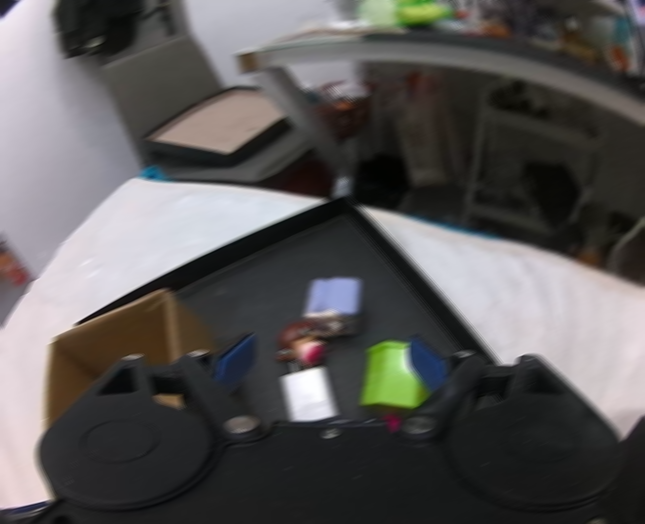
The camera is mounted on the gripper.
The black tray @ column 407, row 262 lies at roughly 28.9cm from the camera.
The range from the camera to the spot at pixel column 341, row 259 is 33.8cm.
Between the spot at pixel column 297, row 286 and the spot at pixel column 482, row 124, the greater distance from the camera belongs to the spot at pixel column 482, row 124.
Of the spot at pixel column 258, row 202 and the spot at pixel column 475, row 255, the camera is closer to the spot at pixel column 475, row 255.
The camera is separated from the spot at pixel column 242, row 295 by 31.8cm.
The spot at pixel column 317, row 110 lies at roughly 49.3cm from the camera.
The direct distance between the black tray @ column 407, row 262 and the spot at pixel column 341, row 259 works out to 8.0cm.
